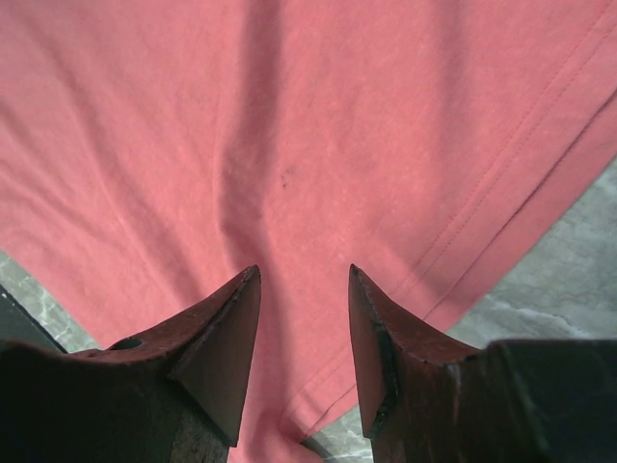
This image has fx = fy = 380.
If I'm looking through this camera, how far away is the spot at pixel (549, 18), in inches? 5.6 inches, roughly.
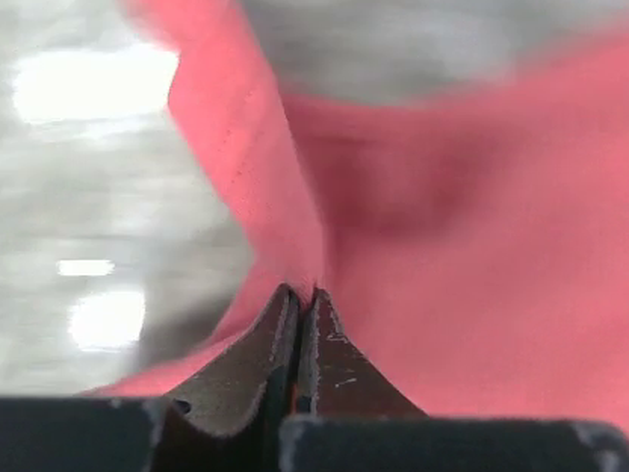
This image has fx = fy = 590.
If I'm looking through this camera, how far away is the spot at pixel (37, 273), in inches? 8.5 inches, roughly.
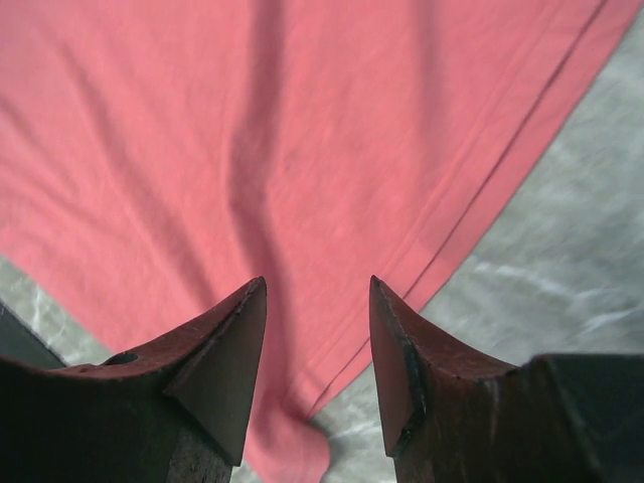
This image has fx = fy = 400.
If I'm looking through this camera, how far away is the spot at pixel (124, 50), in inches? 10.1 inches, roughly.
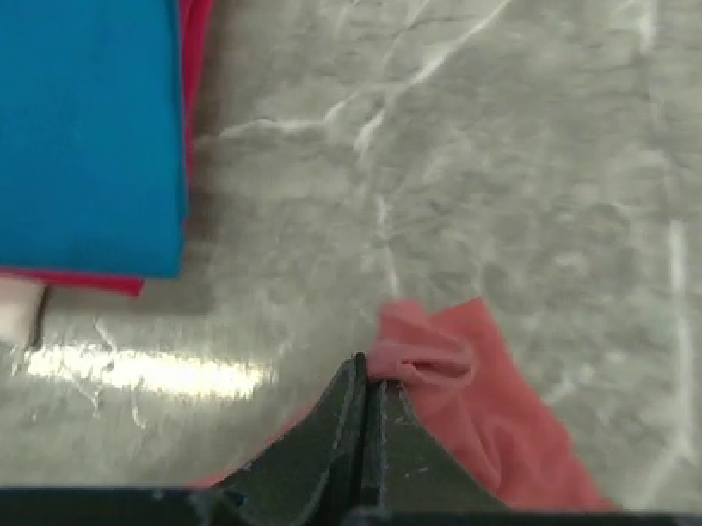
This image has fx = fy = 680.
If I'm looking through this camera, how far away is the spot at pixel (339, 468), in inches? 3.4 inches, roughly.
